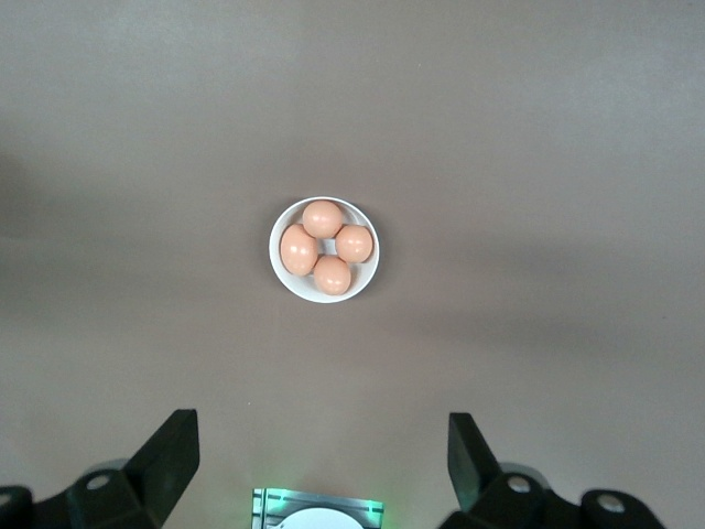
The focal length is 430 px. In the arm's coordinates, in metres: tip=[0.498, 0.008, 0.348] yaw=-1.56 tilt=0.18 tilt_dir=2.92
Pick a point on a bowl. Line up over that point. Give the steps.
Bowl: at (302, 287)
Going straight down, the gripper lands at: (354, 239)
Offset right in the image ≈ -0.061 m
Offset up in the image ≈ -0.060 m
Image right, in the arm's axes = (cos(yaw), sin(yaw)) = (cos(-1.56), sin(-1.56)) = (0.011, -1.000)
Image up, in the arm's axes = (-sin(yaw), cos(yaw)) = (1.000, 0.011)
Move = offset right * image right + offset up * image up = -0.061 * (0.011, -1.000) + (-0.060) * (1.000, 0.011) = (-0.061, 0.060) m
Target = tip + move = (0.498, 0.008) + (-0.061, 0.060) = (0.437, 0.068) m
Length of the move = sqrt((-0.061)^2 + 0.060^2) = 0.086 m
Lined up before the move (within 0.02 m)? 0.086 >= 0.02, so no
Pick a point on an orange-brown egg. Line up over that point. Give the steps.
Orange-brown egg: at (332, 272)
Going straight down, the gripper lands at: (354, 239)
Offset right in the image ≈ -0.025 m
Offset up in the image ≈ -0.039 m
Image right, in the arm's axes = (cos(yaw), sin(yaw)) = (cos(-1.56), sin(-1.56)) = (0.011, -1.000)
Image up, in the arm's axes = (-sin(yaw), cos(yaw)) = (1.000, 0.011)
Move = offset right * image right + offset up * image up = -0.025 * (0.011, -1.000) + (-0.039) * (1.000, 0.011) = (-0.039, 0.025) m
Target = tip + move = (0.498, 0.008) + (-0.039, 0.025) = (0.459, 0.033) m
Length of the move = sqrt((-0.039)^2 + 0.025^2) = 0.046 m
Lined up before the move (within 0.02 m)? 0.046 >= 0.02, so no
